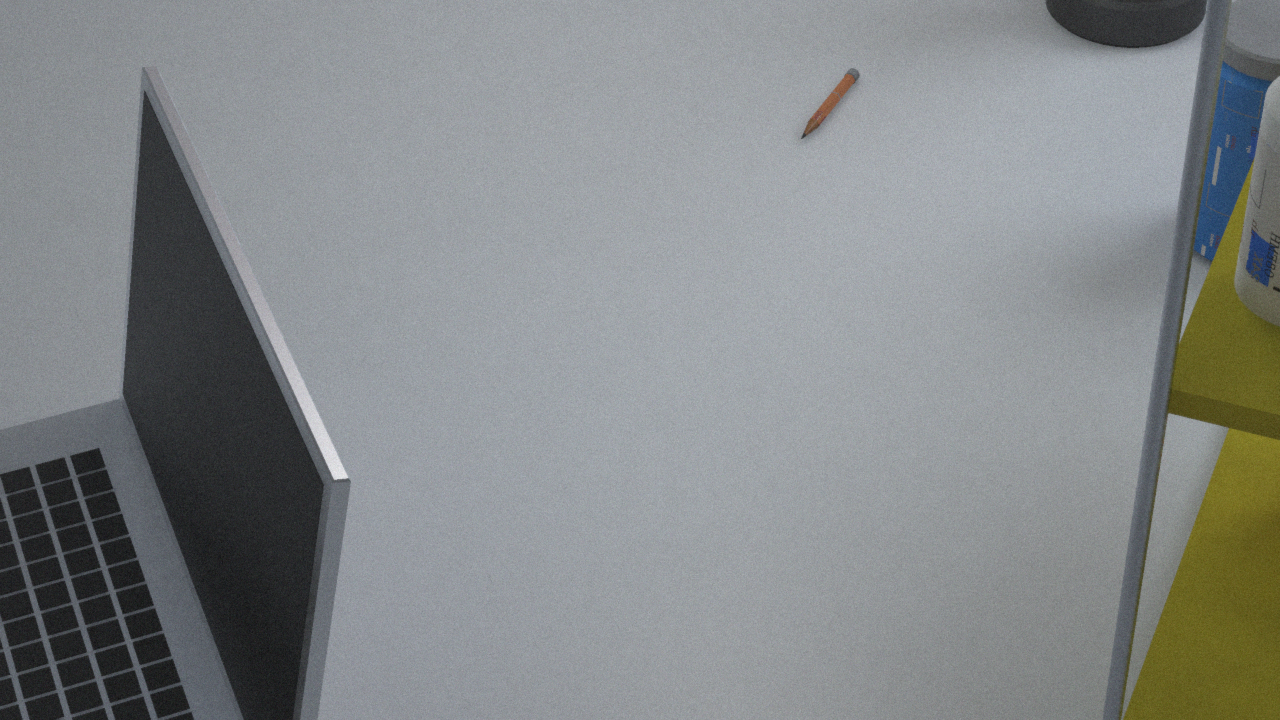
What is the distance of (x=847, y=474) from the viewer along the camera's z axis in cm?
128.7

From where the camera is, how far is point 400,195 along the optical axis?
1498mm

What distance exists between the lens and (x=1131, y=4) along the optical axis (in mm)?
1591

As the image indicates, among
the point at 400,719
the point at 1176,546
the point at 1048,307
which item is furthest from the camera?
the point at 1048,307

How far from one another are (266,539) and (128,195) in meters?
0.500

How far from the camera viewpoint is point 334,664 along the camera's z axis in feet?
3.892

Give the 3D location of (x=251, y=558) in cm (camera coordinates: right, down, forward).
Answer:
(-17.8, 9.1, 109.4)

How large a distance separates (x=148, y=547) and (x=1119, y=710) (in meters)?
0.502

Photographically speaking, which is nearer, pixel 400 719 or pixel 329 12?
pixel 400 719

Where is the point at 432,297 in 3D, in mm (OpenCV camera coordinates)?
(-123, -37, 1416)

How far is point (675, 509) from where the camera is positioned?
1.268 m

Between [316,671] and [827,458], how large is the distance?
0.370 metres

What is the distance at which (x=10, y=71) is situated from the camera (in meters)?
1.622

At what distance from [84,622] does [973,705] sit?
1.452 feet

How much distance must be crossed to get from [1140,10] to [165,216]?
713 mm

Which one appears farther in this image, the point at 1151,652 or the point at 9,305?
the point at 9,305

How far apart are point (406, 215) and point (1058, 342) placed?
0.408 m

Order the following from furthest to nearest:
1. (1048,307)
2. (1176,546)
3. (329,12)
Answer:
(329,12), (1048,307), (1176,546)

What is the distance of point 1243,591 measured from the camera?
1194 mm

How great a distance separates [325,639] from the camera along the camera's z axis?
101.9 cm

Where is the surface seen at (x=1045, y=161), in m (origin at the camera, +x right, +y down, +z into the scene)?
(0.257, -0.126, 1.511)

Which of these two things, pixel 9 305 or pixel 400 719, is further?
pixel 9 305

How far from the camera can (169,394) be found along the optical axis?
3.994 feet
